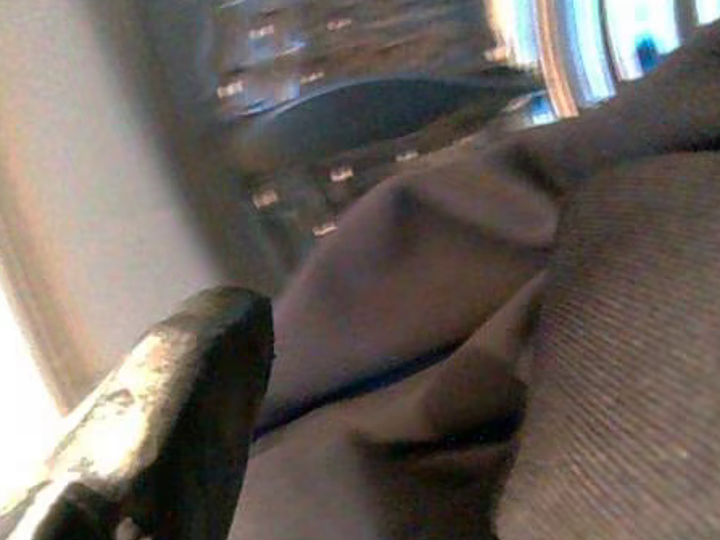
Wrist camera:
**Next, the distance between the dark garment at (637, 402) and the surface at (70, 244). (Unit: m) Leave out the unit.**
0.217

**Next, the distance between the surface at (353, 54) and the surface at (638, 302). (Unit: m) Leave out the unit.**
0.395

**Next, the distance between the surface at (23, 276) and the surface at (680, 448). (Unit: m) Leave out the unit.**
0.218

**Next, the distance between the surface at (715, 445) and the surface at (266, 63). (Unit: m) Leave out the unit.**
0.356

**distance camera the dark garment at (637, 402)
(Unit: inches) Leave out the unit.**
2.3

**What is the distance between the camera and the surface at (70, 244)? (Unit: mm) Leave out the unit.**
233

